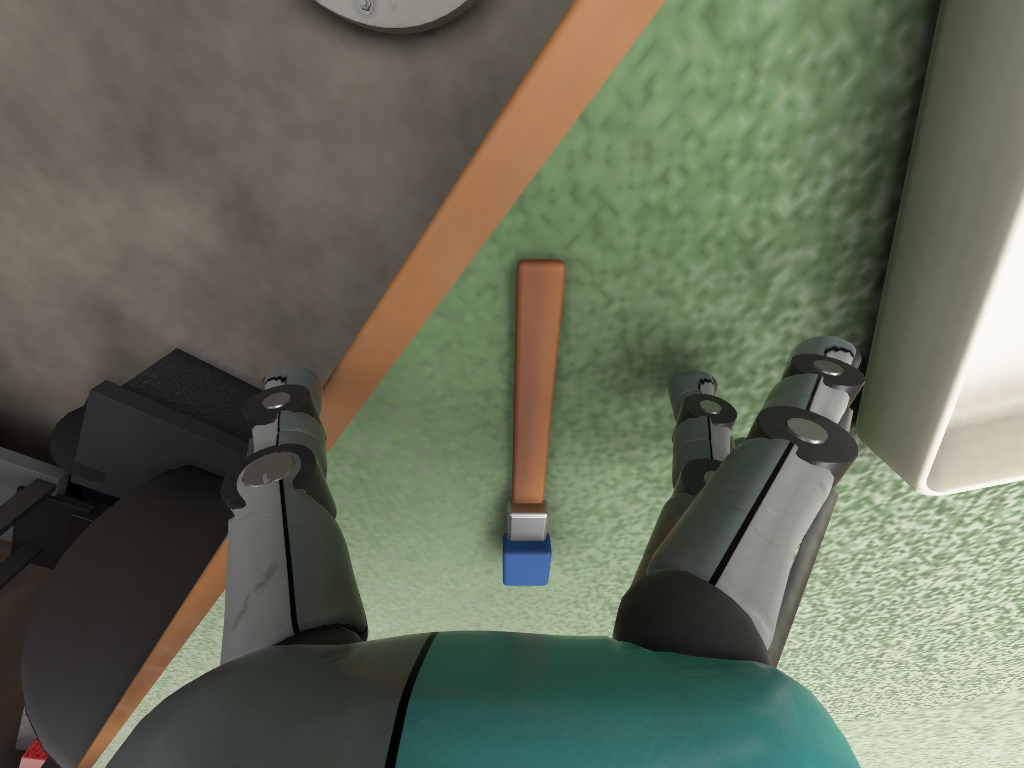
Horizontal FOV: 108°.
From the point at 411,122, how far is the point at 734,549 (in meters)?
0.87

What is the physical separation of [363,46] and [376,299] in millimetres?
469

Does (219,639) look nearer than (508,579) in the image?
No

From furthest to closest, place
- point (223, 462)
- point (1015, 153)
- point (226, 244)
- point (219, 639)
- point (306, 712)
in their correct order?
point (223, 462)
point (226, 244)
point (219, 639)
point (1015, 153)
point (306, 712)

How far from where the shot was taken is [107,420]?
32.72 inches

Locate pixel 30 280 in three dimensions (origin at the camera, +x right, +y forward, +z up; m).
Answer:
(-1.137, 0.880, 0.244)

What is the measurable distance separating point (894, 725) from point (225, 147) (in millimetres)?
1310

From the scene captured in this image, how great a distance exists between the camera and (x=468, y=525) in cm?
18.3

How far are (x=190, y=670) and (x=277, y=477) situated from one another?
0.35 meters

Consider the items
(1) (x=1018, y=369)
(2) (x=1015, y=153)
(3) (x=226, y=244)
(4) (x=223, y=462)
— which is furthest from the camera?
(4) (x=223, y=462)

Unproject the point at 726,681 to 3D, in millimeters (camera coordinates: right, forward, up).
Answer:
(18, 32, -25)

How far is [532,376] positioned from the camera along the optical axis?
125 millimetres

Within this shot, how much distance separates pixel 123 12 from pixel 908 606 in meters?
1.24

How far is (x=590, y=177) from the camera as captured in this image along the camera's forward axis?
0.10 metres

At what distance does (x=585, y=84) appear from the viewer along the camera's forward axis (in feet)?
0.28

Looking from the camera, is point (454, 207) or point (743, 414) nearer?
point (454, 207)

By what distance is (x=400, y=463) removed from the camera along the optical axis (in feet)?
0.52

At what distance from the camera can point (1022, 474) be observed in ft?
0.39

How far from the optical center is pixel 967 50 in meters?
0.07

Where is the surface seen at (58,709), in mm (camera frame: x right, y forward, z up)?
(-706, 581, -507)

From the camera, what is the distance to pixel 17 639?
1.05 meters

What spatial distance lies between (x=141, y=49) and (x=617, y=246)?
1.02m

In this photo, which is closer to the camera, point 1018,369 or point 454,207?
point 454,207
